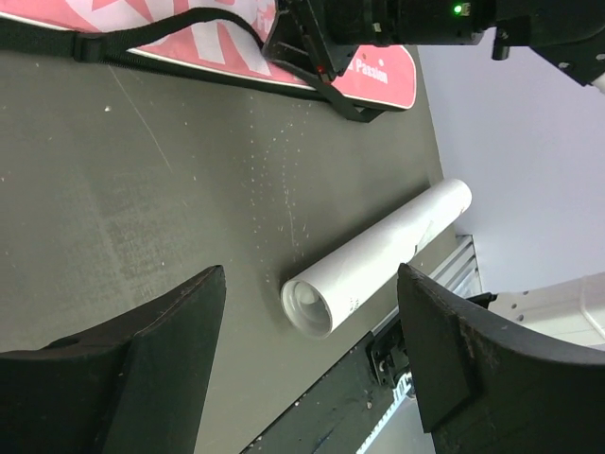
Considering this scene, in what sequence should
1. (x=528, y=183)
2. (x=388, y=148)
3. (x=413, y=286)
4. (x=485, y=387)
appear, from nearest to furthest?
1. (x=485, y=387)
2. (x=413, y=286)
3. (x=388, y=148)
4. (x=528, y=183)

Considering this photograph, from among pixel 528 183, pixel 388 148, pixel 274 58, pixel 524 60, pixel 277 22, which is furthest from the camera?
pixel 528 183

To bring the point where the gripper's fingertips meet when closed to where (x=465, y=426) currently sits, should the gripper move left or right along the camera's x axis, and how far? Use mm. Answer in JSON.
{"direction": "right", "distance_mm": 35}

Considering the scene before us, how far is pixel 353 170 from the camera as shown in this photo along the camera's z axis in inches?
19.34

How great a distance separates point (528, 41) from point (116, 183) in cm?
29.1

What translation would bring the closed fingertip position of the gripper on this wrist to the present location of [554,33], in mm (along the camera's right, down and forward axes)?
(137, -128, 55)

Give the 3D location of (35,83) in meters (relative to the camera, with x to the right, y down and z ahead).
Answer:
(-0.181, -0.096, 0.243)

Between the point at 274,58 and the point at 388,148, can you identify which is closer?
the point at 274,58

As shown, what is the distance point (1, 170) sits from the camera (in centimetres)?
22.8

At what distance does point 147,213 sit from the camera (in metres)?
0.292

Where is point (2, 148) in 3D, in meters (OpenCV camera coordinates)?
(-0.191, -0.050, 0.229)

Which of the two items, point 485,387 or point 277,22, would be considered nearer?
point 485,387

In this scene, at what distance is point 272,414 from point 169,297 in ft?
1.023

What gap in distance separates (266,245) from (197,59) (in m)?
0.182

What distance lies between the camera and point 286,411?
38.4 cm

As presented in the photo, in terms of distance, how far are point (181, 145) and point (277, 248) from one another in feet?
0.459

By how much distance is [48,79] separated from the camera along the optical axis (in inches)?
9.79

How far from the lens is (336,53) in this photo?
29.3 centimetres

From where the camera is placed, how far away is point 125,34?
26.2 cm

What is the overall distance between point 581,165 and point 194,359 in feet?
2.328

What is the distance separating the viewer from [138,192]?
289 mm

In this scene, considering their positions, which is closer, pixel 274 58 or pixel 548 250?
pixel 274 58

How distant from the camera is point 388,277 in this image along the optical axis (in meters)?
0.432

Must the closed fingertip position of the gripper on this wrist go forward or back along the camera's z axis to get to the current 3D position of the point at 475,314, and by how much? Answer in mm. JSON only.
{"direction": "back", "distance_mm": 56}

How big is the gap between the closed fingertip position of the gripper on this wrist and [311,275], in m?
0.217

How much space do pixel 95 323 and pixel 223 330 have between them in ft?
0.358

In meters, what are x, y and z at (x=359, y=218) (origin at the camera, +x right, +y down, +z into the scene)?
(0.070, -0.012, 0.495)
